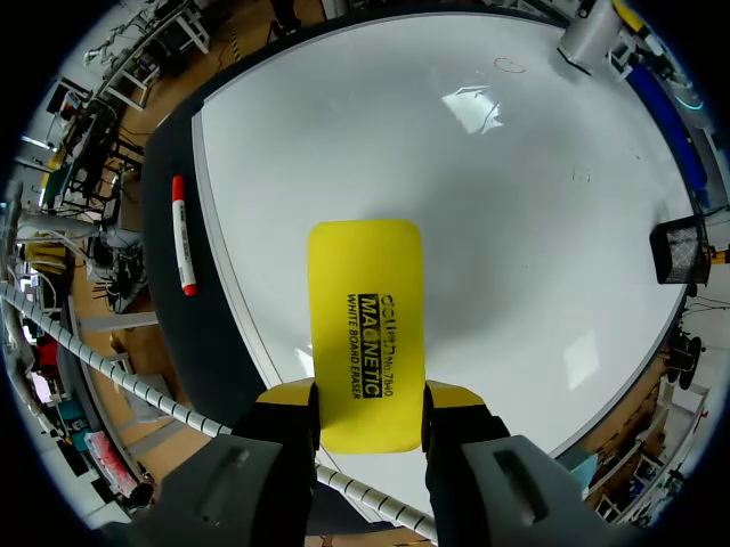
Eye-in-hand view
Check if the marker at x=180, y=234 is closer to camera than the eraser at x=366, y=332. Write 1 for yes and 0 for no.

0

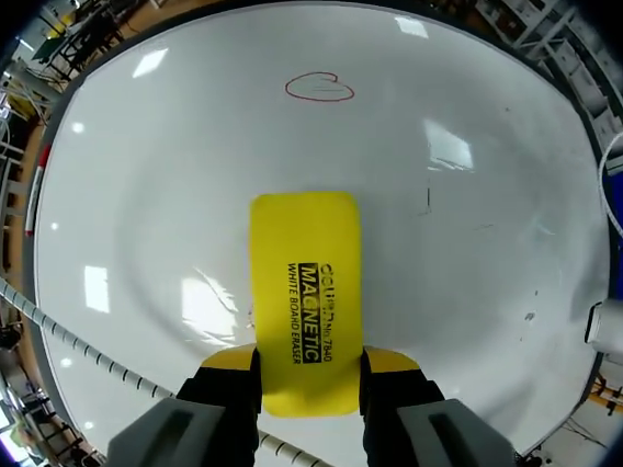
Check if the point at x=427, y=230 is closer to camera than the yellow eraser at x=305, y=299. Write 1 for yes and 0 for no.

0

